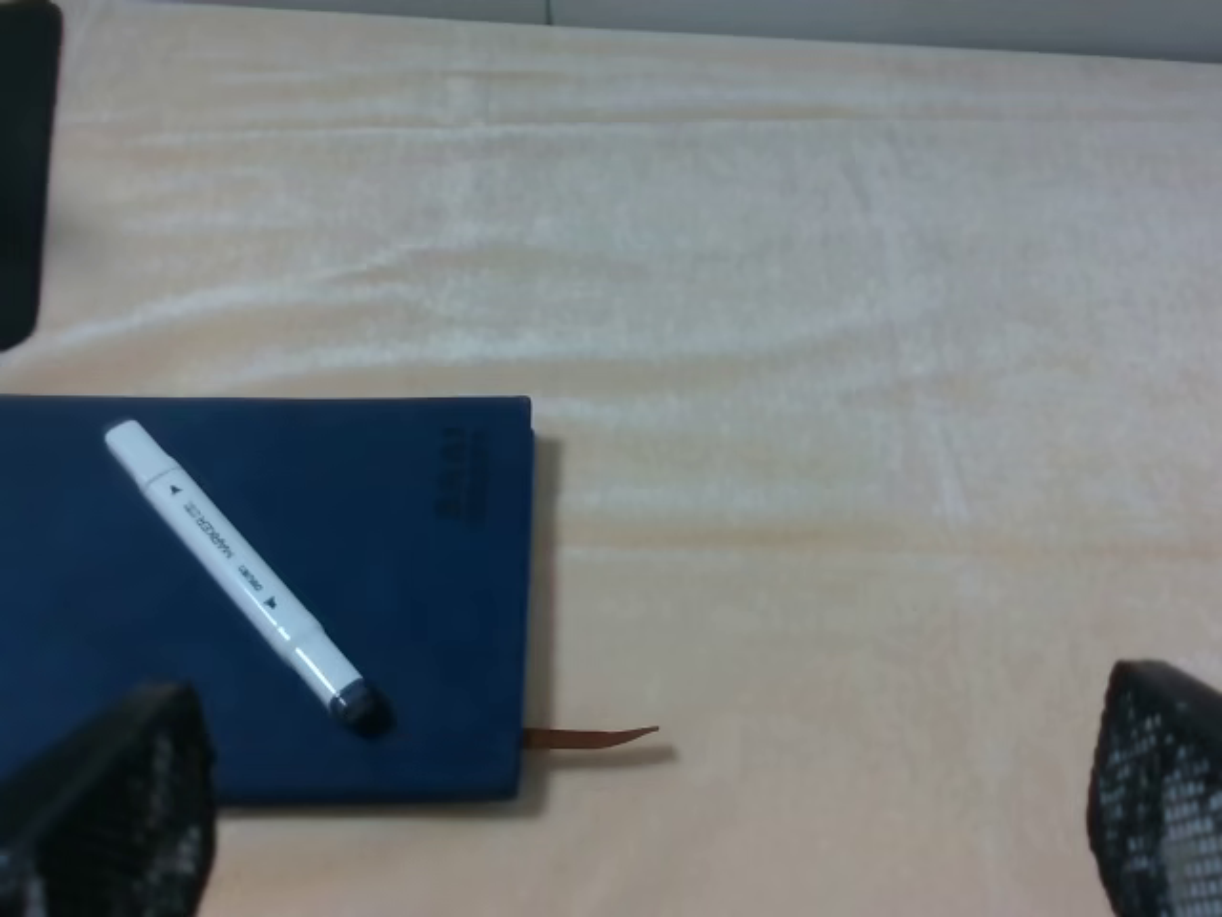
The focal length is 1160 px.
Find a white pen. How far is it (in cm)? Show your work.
Location: (210, 535)
Edge pixels: (224, 587), (258, 557)
Span in the image = sqrt((258 - 224)**2 + (587 - 557)**2) = 45 px
Real span ~ 1.4 cm
Distance from the camera = focal length * real span / span in the image = 1160 * 1.4 / 45 = 36.1 cm
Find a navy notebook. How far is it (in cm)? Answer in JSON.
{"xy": [388, 507], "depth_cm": 41.6}
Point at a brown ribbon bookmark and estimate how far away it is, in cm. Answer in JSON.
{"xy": [537, 740], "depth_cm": 37.2}
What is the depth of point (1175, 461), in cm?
45.5
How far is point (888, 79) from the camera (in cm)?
61.0
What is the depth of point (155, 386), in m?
0.47
